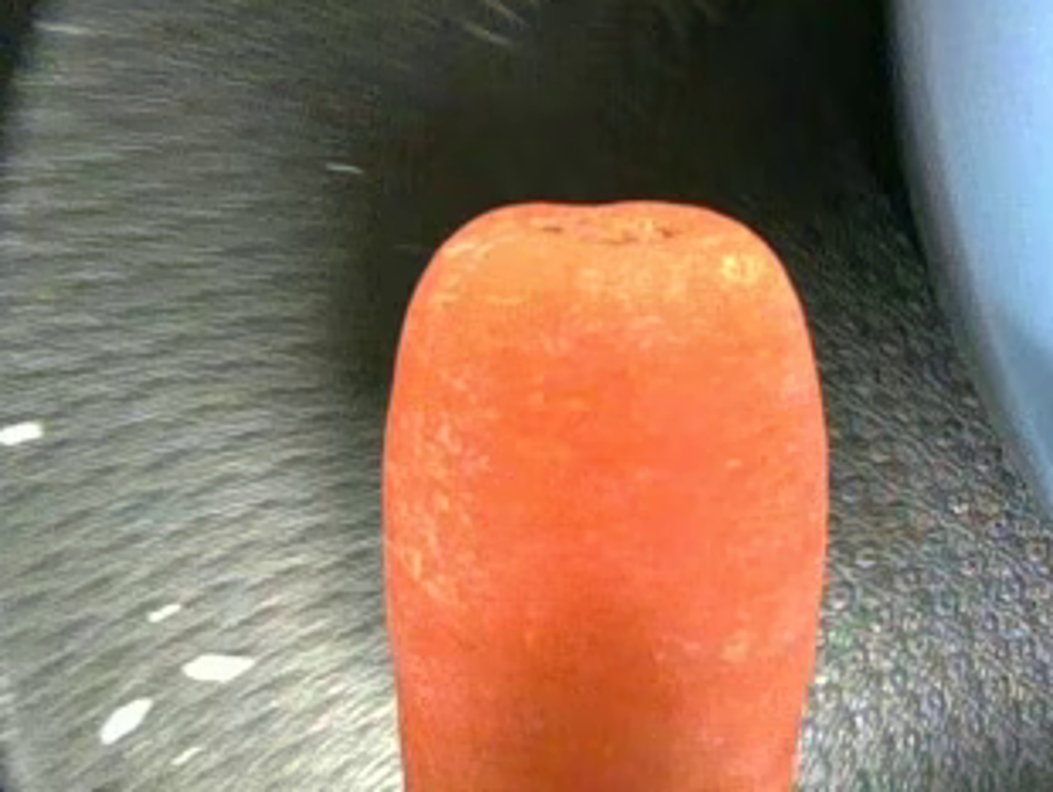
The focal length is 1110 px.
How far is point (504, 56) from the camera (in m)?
0.14
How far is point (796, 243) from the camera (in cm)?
14.3
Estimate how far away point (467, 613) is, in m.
0.08
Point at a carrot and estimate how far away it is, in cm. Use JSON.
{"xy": [609, 406], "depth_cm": 7.3}
